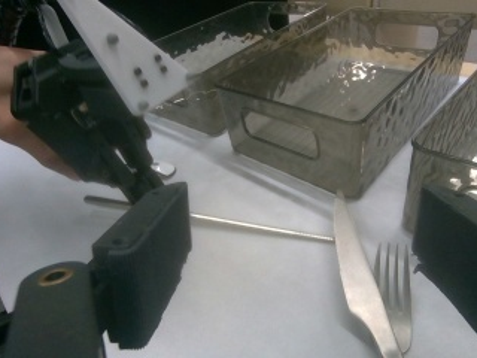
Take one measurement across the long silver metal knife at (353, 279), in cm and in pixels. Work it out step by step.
Physical span ≈ 1.9 cm
Edge pixels: (343, 284), (371, 273)
Span in the image = √((371 − 343)² + (284 − 273)²) = 30 px
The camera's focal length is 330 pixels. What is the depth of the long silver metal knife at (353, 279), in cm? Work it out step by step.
Depth = focal length × physical span ÷ span in the image = 330 × 1.9 ÷ 30 = 20.9 cm
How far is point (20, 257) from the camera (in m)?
0.272
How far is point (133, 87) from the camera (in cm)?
18.7
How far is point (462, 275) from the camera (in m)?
0.081
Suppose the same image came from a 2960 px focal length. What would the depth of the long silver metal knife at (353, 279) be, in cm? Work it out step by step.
Depth = focal length × physical span ÷ span in the image = 2960 × 1.9 ÷ 30 = 187.5 cm
